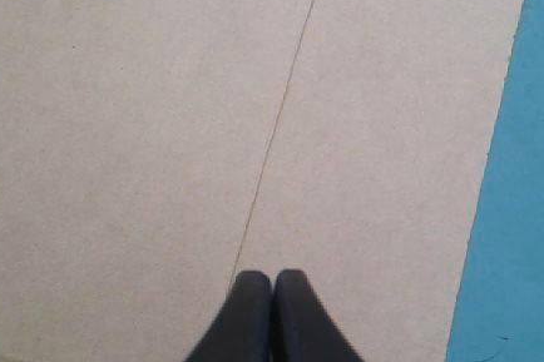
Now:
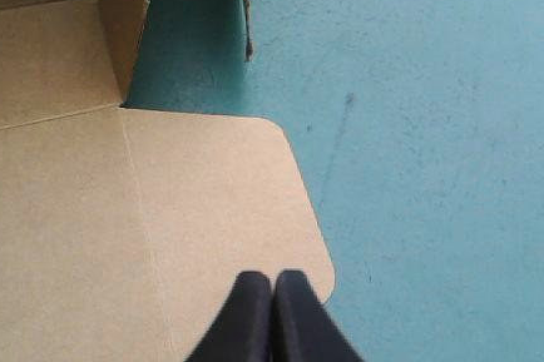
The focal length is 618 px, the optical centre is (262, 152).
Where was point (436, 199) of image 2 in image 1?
[521, 15]
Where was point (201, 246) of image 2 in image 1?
[222, 74]
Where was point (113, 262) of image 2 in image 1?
[117, 93]
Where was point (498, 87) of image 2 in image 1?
out of view
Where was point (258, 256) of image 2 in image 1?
[293, 87]
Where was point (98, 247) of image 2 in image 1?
[97, 74]
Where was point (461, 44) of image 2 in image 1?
out of view
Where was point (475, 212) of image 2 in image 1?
out of view
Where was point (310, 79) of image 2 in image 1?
out of view
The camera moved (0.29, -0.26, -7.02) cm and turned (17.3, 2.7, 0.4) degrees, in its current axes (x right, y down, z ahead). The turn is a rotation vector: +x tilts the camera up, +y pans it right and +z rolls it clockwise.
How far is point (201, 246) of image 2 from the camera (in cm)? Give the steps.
Match in image 1: (222, 74)
Lens distortion: small
With the camera's turn undone = (222, 74) rotated by (-17.3, -2.7, -0.4) degrees = (192, 263)
Parallax in y = 263 - 246 = 17 px
Pixels from centre = 263 - 152 = 111 px
Depth = (focal length * move down - pixels from centre * move ahead) / parallax = (618 * (-0.26) - 111 * (-7.02)) / 17 = (-160.68 - (-779.22)) / 17 = 618.54 / 17 = 36.4 cm
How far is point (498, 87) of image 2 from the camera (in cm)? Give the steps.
Match in image 1: out of view, so can't triangulate
Depth ~ 43.6 cm
